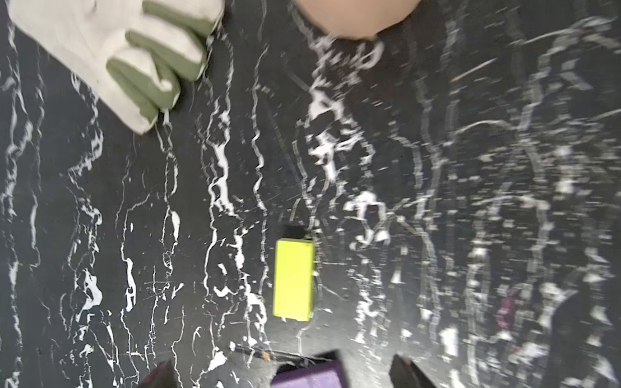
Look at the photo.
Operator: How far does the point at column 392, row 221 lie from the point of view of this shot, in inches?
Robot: 9.7 in
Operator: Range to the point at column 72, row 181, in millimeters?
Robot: 318 mm
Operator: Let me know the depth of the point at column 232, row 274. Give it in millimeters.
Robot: 274 mm
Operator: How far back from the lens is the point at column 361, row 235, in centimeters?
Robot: 25.0 cm
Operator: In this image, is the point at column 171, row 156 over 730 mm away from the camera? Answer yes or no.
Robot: No
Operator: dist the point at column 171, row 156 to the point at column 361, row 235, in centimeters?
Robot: 19.4 cm
